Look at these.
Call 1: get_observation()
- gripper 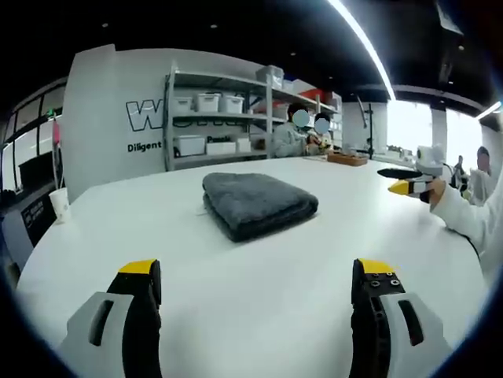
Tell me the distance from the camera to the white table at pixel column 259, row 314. Its depth is about 0.120 m.
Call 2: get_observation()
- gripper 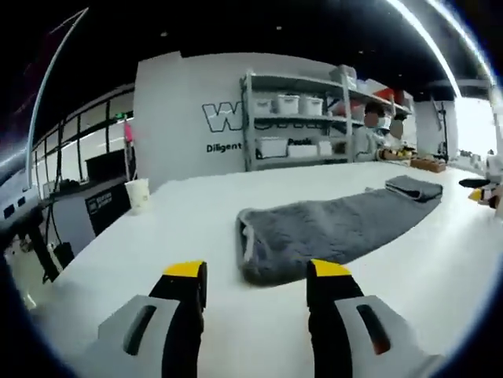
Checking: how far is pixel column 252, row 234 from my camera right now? It's about 0.191 m away.
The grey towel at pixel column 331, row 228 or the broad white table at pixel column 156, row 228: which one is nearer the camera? Should be the grey towel.
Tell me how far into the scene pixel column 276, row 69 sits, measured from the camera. Around 2.306 m.
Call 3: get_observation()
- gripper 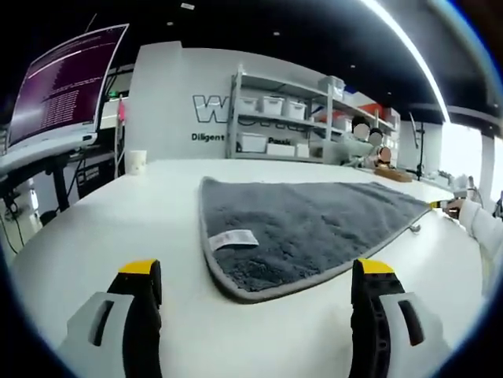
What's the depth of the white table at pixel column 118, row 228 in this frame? Roughly 0.170 m from the viewpoint.
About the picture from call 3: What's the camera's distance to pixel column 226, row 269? Around 0.131 m.
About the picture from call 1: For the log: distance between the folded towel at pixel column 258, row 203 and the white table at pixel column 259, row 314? 0.168 m
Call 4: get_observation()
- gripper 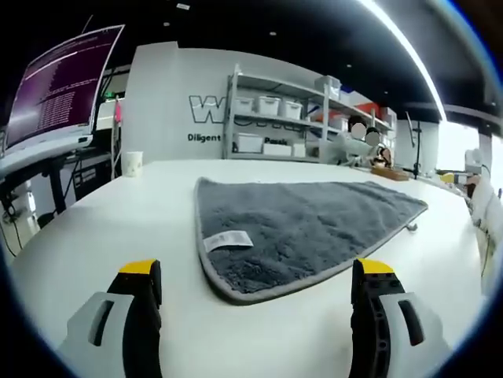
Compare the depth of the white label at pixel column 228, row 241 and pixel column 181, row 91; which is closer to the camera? The closer one is the white label at pixel column 228, row 241.
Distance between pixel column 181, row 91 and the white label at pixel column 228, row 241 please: Looks like 2.754 m.
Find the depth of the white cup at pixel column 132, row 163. It's about 0.451 m away.
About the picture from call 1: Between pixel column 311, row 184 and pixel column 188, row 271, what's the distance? My estimate is 0.487 m.
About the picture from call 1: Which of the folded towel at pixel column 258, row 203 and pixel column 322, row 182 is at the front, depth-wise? Closer: the folded towel at pixel column 258, row 203
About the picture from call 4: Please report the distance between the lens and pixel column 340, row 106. The camera is 2.639 m from pixel column 340, row 106.
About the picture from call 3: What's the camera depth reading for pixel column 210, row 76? Maybe 2.210 m.
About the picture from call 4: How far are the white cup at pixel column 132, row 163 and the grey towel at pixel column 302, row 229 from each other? Straight line: 0.555 m.
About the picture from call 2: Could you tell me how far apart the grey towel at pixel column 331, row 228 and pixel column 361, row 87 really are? Straight line: 3.210 m.
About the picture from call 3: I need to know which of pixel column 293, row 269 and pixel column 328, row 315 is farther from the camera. Pixel column 293, row 269, I'd say.
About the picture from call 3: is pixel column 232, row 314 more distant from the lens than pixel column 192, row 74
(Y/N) N
